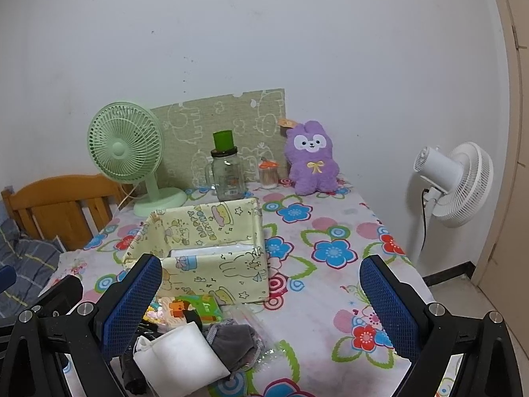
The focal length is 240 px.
A person stands across from the camera looking straight at it. To that person, is the green desk fan on the left or right side of the green lid?
=> right
Going sideways from the left border of the picture to the green desk fan, would the path cross the green lid's horizontal position?
=> no
Suppose the wooden bed headboard at (51,199) gets nudged to the right in the picture; would it end up more centred?
=> yes
If the wooden bed headboard at (51,199) were knocked straight sideways toward the farther of the photo's left and right edges, which edge would it head for, right or left?
=> right
